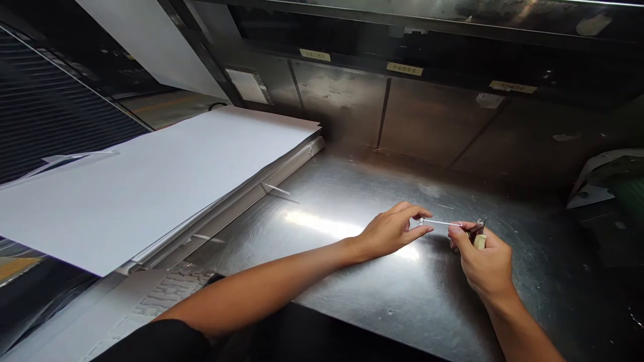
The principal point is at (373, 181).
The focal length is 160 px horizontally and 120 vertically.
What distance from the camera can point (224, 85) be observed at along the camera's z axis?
1.672 feet

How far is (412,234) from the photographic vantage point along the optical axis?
270 mm

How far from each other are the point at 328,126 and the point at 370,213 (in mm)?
397

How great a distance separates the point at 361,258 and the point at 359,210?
154mm

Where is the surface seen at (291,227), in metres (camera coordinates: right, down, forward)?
(-0.176, 0.132, 0.342)

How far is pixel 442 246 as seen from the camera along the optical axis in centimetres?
34.8

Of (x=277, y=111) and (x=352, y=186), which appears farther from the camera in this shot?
(x=277, y=111)

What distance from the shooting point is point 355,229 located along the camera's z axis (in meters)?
0.352

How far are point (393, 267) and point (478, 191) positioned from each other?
0.366m

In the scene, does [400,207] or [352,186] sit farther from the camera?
[352,186]

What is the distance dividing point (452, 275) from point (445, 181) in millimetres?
308

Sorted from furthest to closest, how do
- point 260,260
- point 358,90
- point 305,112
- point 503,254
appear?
point 305,112
point 358,90
point 260,260
point 503,254

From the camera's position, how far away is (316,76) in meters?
0.401

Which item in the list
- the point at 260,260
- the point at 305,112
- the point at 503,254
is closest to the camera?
the point at 503,254

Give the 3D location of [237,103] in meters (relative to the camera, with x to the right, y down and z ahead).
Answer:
(-0.483, -0.364, 0.564)

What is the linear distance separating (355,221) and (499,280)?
0.266 metres

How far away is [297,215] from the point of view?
363mm

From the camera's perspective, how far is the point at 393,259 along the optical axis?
317mm

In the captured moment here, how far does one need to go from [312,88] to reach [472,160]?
547 millimetres

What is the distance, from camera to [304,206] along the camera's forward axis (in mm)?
380

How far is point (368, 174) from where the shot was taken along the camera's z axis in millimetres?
476

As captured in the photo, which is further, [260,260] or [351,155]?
[351,155]

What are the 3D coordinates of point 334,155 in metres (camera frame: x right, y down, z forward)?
(-0.133, -0.113, 0.532)
